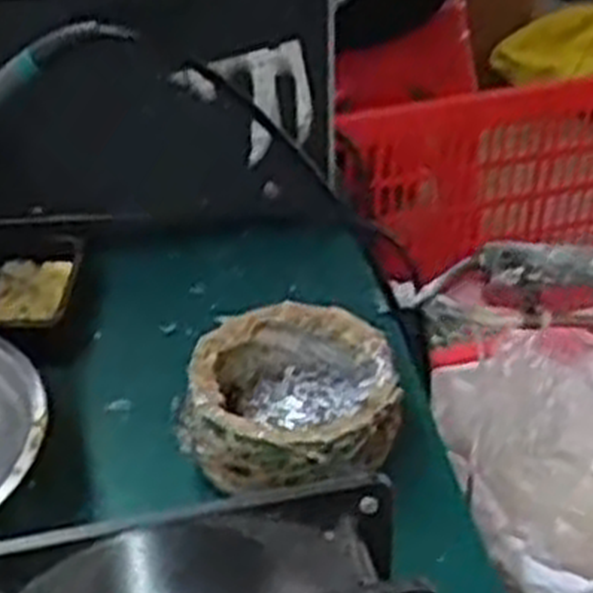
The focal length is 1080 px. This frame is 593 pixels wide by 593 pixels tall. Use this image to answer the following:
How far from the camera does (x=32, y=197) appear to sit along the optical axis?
553 millimetres

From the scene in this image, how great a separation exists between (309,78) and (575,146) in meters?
1.179

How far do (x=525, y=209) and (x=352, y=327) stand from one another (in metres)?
1.225

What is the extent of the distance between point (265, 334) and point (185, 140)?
119 mm

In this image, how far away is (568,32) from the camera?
104.31 inches

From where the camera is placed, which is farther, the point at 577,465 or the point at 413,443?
the point at 577,465

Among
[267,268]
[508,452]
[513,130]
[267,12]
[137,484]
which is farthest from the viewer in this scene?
[513,130]

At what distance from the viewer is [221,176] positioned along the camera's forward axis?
21.60 inches

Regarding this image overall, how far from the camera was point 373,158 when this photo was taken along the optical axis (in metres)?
1.333

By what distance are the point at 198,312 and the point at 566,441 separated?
18.07 inches

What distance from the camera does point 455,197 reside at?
150.4cm

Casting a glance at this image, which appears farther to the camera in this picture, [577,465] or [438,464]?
[577,465]

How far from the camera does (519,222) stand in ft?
5.400

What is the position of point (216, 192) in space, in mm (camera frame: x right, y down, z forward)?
(-41, -52, 555)

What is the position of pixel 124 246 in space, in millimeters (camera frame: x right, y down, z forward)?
(-89, -25, 559)

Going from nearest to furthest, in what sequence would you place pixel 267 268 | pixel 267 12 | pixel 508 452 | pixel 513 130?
1. pixel 267 12
2. pixel 267 268
3. pixel 508 452
4. pixel 513 130

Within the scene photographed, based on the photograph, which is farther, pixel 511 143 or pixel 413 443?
pixel 511 143

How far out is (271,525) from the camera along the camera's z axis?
271 mm

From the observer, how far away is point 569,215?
1.726 metres

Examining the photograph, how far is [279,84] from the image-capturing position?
520mm

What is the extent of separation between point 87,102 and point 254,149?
83 mm

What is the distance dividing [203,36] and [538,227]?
126.4 centimetres

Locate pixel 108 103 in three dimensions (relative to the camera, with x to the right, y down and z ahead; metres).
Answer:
(-0.089, -0.091, 0.519)
